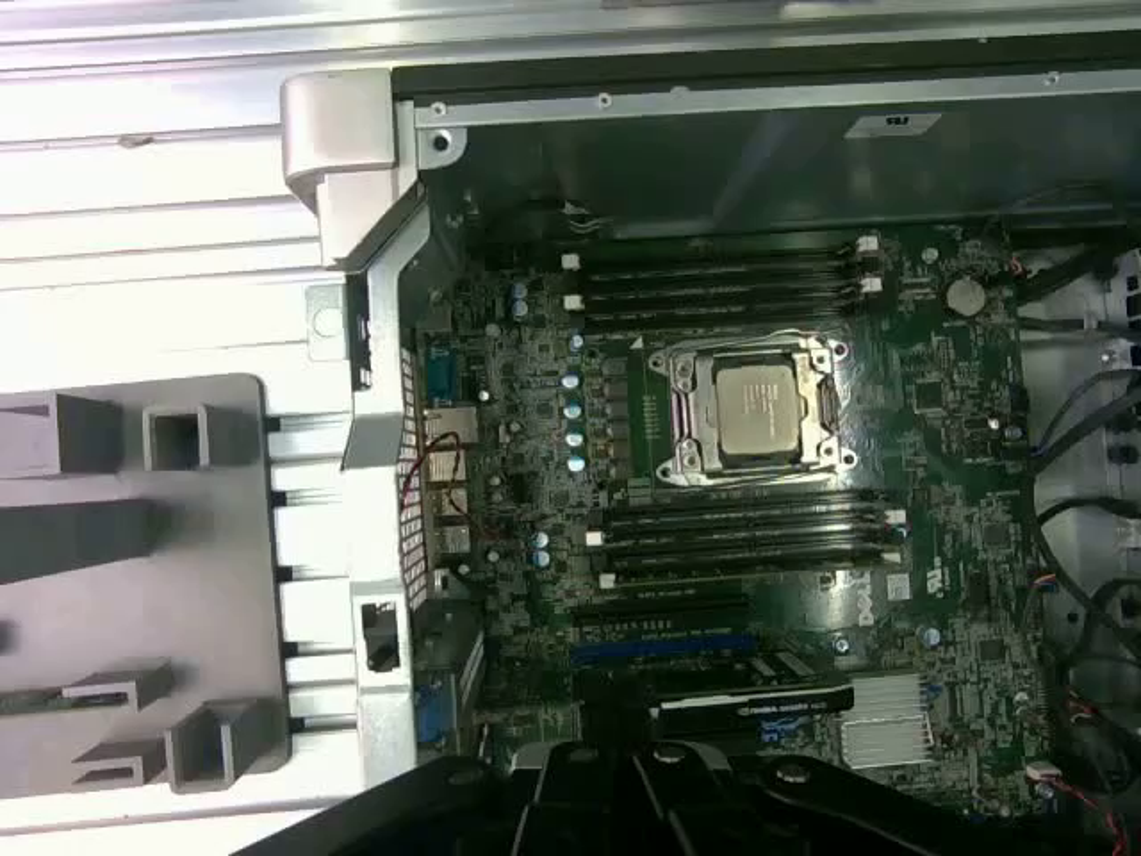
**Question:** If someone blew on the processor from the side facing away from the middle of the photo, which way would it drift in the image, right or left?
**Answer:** Left.

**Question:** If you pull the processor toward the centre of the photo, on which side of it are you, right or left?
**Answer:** Left.

